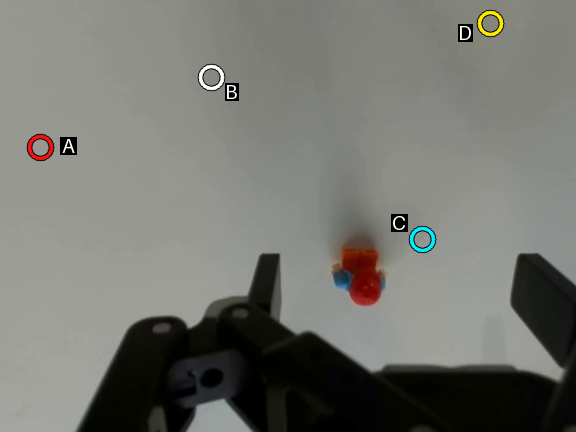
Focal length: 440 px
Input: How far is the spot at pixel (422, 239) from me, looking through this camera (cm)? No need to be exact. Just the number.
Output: 19
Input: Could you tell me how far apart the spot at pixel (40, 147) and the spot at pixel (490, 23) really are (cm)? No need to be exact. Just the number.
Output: 19
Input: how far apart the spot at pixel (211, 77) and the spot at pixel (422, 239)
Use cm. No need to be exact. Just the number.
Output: 11
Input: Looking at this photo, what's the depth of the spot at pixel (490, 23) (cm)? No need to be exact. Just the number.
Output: 17
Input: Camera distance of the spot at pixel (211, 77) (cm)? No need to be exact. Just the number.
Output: 18
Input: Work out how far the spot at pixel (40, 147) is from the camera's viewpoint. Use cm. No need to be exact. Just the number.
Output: 19
